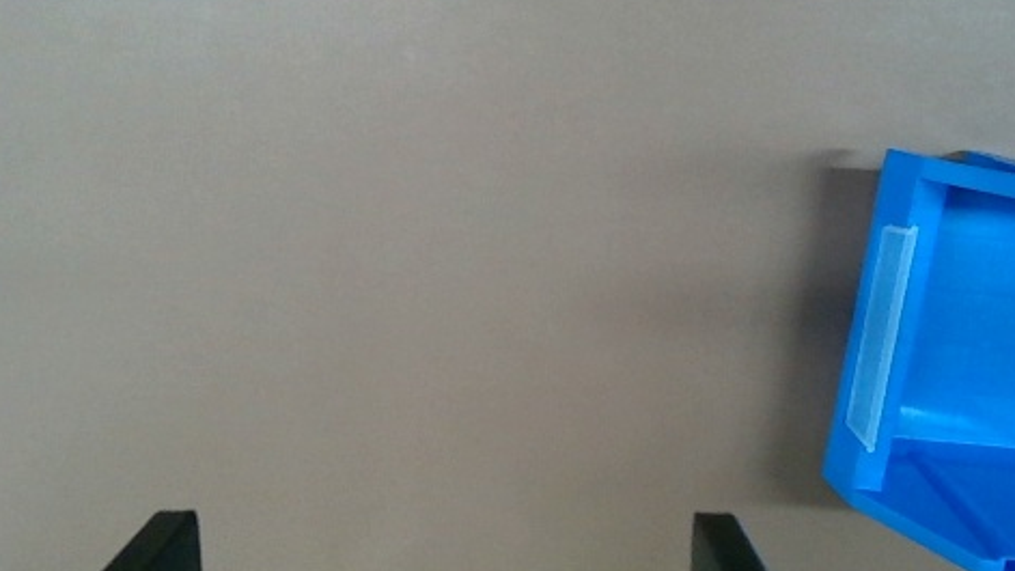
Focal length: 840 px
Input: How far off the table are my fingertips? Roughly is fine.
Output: 43 cm
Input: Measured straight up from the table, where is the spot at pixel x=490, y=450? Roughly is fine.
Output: 0 cm
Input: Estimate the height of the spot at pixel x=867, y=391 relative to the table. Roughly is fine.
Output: 6 cm
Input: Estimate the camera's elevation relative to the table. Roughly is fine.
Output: 58 cm
